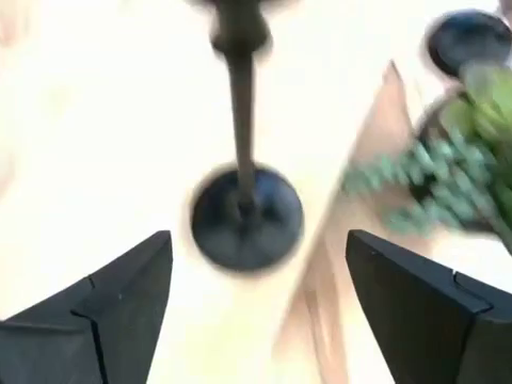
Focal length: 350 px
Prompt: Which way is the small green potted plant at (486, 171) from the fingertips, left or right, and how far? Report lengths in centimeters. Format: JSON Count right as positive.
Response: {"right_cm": 13.0}

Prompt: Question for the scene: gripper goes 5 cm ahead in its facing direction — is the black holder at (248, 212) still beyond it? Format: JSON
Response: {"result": true}

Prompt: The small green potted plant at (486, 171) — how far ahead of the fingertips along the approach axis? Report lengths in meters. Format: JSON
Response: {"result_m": 0.087}

